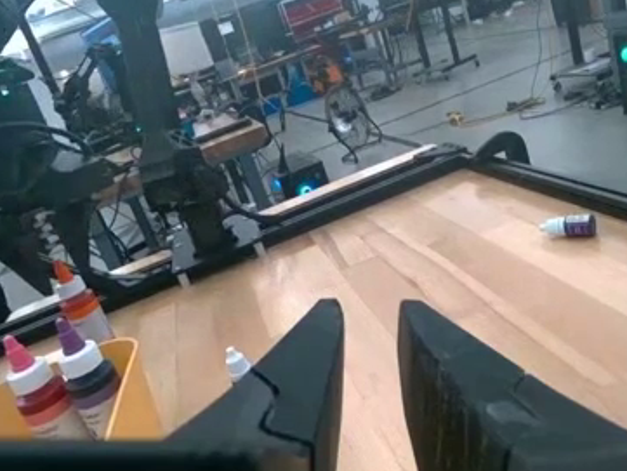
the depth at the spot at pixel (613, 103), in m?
3.702 metres
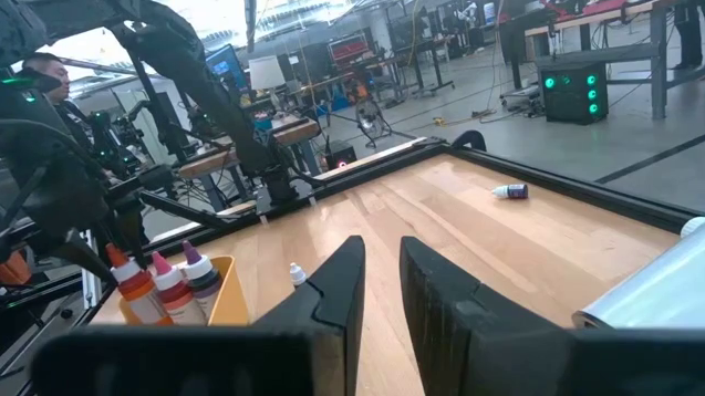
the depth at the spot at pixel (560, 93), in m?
3.238 metres
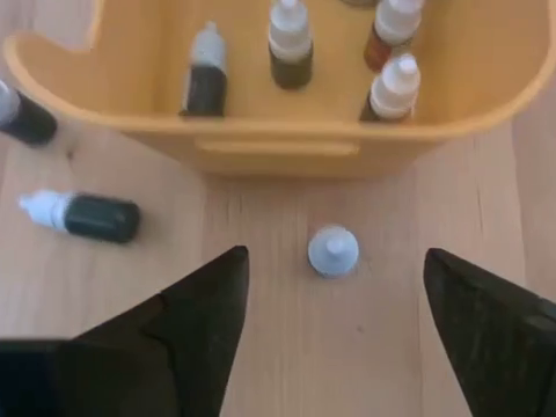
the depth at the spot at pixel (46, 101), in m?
0.097 metres
